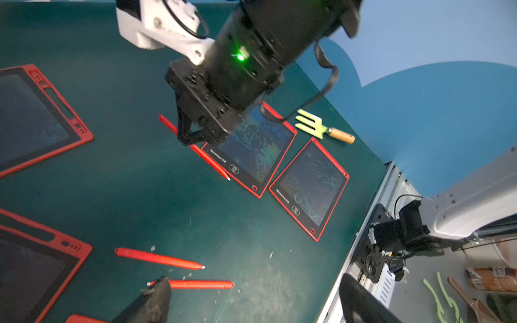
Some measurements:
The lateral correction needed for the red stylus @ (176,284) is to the left.
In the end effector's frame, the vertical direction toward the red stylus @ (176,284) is down.
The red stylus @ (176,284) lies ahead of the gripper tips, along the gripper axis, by 0.09 m.
